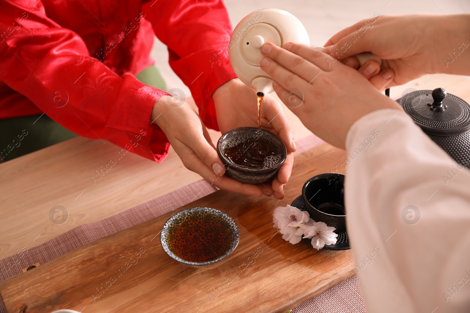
Would you mind estimating how wide the bowl rim at (199, 263) is?
[A] 0.042m
[B] 0.083m
B
For this image, determine the depth of the bowl rim at (199, 263).
[A] 1.092m
[B] 5.089m
[C] 0.506m
[D] 2.358m
C
